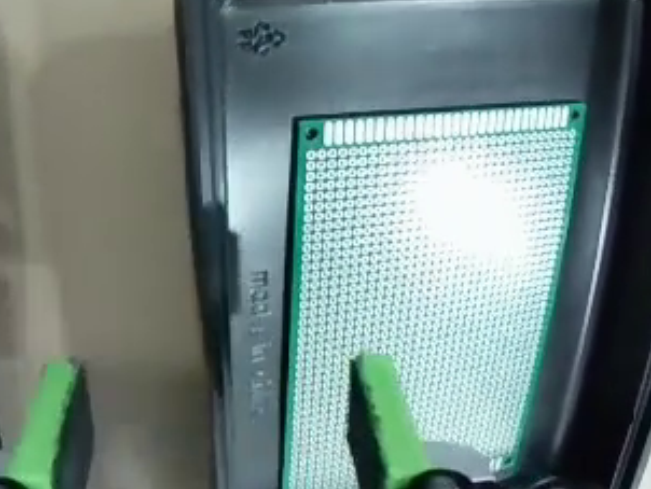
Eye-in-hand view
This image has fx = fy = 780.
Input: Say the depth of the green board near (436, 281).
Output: The distance between the camera and the green board near (436, 281) comes out to 202 millimeters.
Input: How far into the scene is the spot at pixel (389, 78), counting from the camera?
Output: Along the camera's viewing axis, the spot at pixel (389, 78) is 171 millimeters out.
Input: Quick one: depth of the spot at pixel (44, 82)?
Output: The spot at pixel (44, 82) sits 145 millimeters from the camera.
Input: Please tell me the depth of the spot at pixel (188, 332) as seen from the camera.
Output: The distance between the lens and the spot at pixel (188, 332) is 183 millimeters.
